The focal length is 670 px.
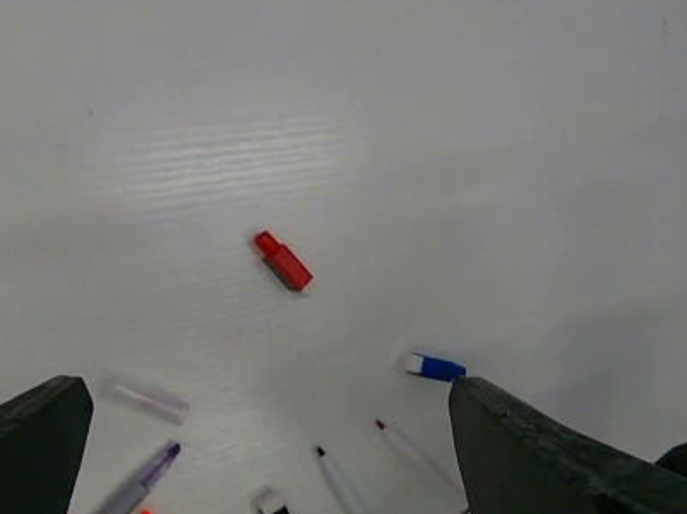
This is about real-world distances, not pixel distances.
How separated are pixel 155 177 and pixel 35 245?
63mm

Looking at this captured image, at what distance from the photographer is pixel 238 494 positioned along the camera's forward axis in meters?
0.339

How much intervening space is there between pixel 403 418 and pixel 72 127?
23.4 centimetres

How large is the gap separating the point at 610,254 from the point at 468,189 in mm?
124

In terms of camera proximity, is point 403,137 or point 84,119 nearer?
point 84,119

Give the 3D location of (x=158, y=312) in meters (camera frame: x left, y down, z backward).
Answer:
(0.089, 0.027, -0.317)

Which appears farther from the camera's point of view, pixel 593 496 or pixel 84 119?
pixel 84 119

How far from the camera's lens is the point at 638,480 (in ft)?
0.285

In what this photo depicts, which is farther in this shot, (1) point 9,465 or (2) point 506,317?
(2) point 506,317

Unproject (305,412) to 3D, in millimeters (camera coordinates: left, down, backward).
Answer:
(20, 83, -355)

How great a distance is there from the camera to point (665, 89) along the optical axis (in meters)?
0.474

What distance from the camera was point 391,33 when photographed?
1.227ft

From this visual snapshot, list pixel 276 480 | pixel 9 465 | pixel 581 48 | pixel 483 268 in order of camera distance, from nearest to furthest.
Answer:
pixel 9 465
pixel 276 480
pixel 483 268
pixel 581 48

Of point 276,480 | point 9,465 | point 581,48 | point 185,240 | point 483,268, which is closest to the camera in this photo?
point 9,465

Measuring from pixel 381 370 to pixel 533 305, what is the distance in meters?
0.115

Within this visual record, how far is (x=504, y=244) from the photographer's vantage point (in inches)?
16.34

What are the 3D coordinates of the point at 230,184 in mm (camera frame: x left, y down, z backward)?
(56, -36, -333)

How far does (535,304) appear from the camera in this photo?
428mm

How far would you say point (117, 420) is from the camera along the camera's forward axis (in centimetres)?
30.9

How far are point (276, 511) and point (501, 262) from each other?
19.7 centimetres

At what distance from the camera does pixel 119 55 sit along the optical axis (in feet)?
1.008

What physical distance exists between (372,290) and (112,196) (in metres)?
0.147

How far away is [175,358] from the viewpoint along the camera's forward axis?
1.055ft
